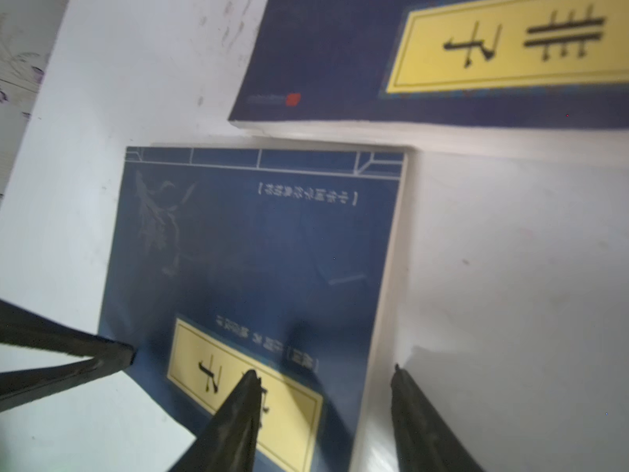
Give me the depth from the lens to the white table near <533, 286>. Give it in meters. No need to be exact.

0.08 m

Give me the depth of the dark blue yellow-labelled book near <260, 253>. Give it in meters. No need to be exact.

0.12 m

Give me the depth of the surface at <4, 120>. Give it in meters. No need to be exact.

0.35 m

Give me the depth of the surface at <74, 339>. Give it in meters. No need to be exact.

0.14 m

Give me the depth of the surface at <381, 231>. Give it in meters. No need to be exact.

0.09 m

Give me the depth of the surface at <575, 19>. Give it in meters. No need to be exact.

0.07 m

